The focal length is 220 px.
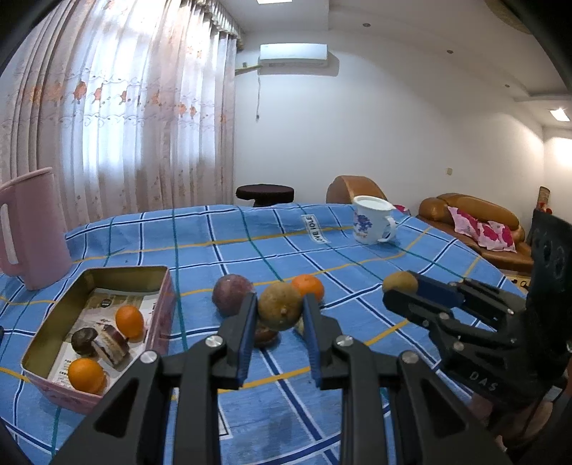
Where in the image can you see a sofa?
[489, 210]

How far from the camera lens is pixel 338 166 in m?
2.428

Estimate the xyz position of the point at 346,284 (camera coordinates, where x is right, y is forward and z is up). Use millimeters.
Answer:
(103, 323, -61)

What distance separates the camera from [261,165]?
2.542 m

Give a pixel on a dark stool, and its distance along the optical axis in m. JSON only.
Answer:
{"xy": [265, 191], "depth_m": 2.109}

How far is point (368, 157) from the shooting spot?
7.631 feet

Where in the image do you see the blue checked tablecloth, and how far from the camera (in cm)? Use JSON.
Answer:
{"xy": [222, 250], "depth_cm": 41.6}

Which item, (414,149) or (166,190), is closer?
(166,190)

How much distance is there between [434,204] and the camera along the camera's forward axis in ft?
6.793

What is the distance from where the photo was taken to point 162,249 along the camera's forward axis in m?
0.396

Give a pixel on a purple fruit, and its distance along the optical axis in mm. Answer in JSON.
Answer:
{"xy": [232, 293], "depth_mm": 237}

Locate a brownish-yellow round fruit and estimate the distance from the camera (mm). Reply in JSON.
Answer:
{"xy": [281, 312], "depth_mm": 109}

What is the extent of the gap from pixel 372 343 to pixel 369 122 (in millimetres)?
2672

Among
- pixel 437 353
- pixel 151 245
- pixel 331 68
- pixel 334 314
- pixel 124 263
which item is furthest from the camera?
pixel 331 68

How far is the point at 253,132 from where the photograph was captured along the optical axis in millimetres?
2397

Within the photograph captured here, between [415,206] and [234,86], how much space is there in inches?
107.06

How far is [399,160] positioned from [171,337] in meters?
2.843

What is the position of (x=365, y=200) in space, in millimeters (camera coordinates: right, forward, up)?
(214, 508, 109)

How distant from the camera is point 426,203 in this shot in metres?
2.180

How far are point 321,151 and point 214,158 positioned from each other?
1234mm

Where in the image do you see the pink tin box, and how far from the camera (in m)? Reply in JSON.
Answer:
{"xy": [163, 304], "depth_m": 0.207}

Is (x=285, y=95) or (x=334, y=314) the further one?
(x=285, y=95)

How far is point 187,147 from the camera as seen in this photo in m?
1.603
